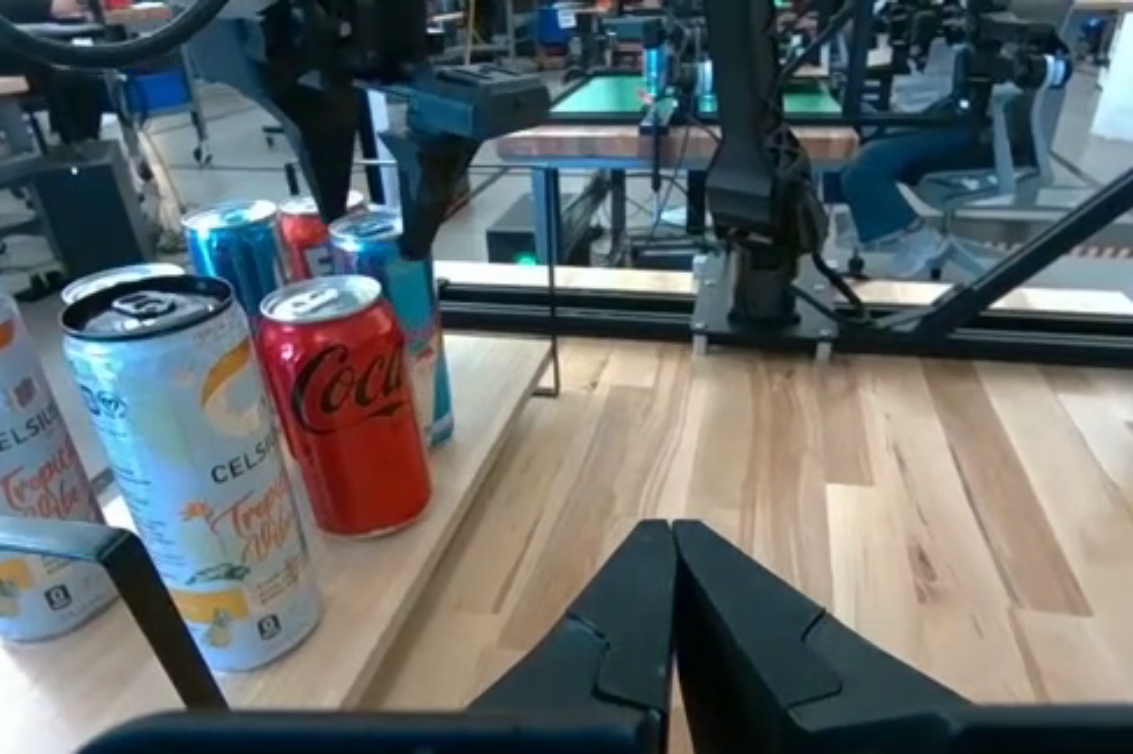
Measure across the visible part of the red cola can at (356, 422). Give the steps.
Actual size: about 12.9 cm
Endpoints: (309, 279), (392, 528)
Size in pixels = sqrt((392 - 309)^2 + (528 - 279)^2) = 262 px
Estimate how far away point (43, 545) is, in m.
0.182
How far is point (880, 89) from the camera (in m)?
1.886
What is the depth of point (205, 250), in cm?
42.2
